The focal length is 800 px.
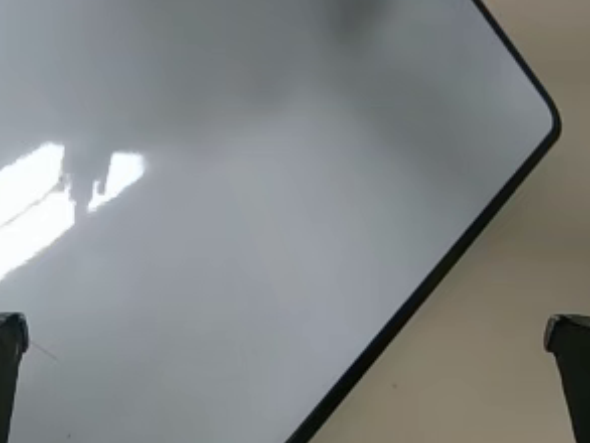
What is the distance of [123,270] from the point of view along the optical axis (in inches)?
7.40

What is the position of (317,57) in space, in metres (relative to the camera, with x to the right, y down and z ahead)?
(0.006, -0.051, 0.254)

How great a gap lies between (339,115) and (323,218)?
37 mm

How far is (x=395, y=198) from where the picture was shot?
25.4 cm

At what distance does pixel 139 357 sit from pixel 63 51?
81 millimetres

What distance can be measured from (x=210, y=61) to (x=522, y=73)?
14.6 centimetres

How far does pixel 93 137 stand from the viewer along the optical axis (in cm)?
19.7

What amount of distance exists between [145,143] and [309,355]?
7.0 cm

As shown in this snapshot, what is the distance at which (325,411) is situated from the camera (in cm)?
20.9

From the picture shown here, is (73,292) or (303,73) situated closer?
(73,292)

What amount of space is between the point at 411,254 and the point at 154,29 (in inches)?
4.03

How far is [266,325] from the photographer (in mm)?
208

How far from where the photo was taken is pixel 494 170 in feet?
0.955

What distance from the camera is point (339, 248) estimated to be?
23.2 cm

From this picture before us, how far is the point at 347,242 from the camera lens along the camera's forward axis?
0.235 m

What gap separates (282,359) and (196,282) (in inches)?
1.22

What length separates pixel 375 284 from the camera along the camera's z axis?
236 mm

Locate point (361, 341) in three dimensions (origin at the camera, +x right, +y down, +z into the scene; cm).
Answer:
(1.8, 3.4, 22.5)

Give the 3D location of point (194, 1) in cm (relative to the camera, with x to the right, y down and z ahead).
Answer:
(-2.9, -6.4, 23.3)
